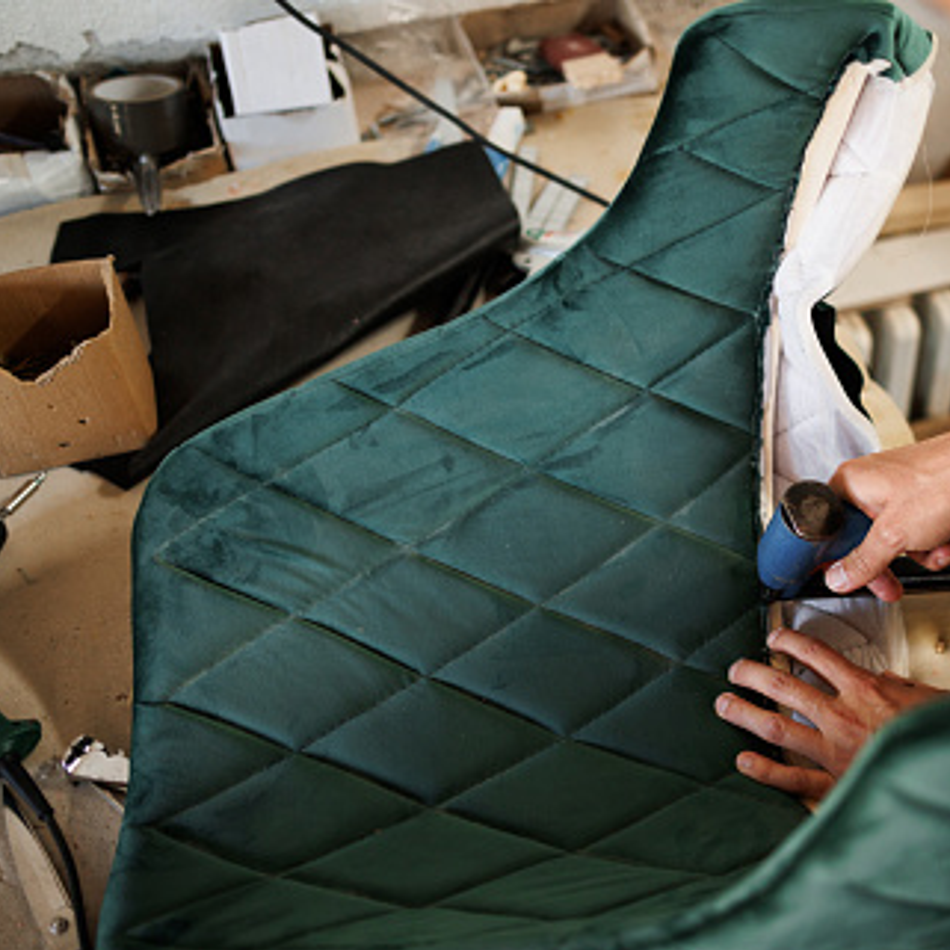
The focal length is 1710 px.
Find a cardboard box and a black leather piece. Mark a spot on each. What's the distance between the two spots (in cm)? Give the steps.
Cardboard box: at (48, 365), depth ≈ 143.2 cm
Black leather piece: at (294, 279), depth ≈ 151.0 cm
Difference across the image ≈ 20.5 cm
Depth difference = 151.0 - 143.2 = 7.8 cm
Total distance = √(difference across the image² + depth difference²) = √(20.5² + 7.8²) = 21.9 cm
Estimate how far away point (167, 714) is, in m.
1.140
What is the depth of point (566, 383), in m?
1.293
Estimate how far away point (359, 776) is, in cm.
112.1
